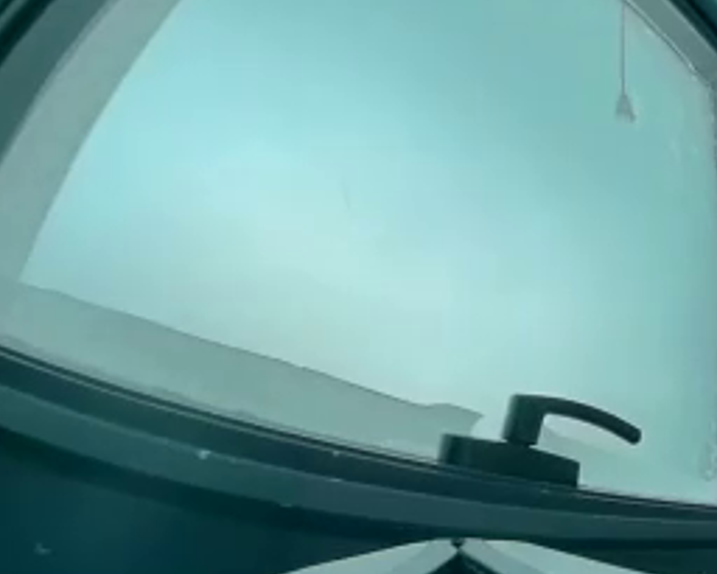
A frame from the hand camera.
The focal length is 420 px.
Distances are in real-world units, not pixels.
straight-line distance the spot at (415,77) to the spot at (446,337): 9.0 inches
farthest of the spot at (219,334) and the spot at (639,390): the spot at (639,390)
closer to camera (the spot at (446,337) vs the spot at (578,320)): the spot at (446,337)
viewer distance to the spot at (415,77): 14.0 inches
